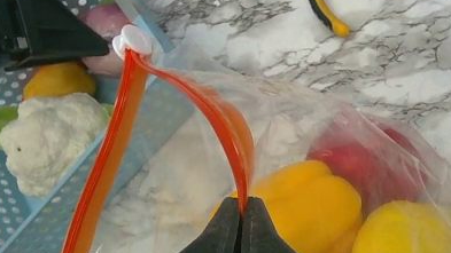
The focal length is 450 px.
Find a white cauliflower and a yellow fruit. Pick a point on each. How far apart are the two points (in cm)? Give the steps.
White cauliflower: at (52, 131), depth ~ 43.1 cm
Yellow fruit: at (55, 79), depth ~ 47.8 cm
Difference in the image plane ~ 6.0 cm
Depth difference = 47.8 - 43.1 = 4.7 cm
Distance = sqrt(difference in the image plane**2 + depth difference**2) = sqrt(6.0**2 + 4.7**2) = 7.6 cm
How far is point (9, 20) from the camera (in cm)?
36.7
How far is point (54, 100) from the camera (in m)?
0.455
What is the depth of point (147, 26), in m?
0.394
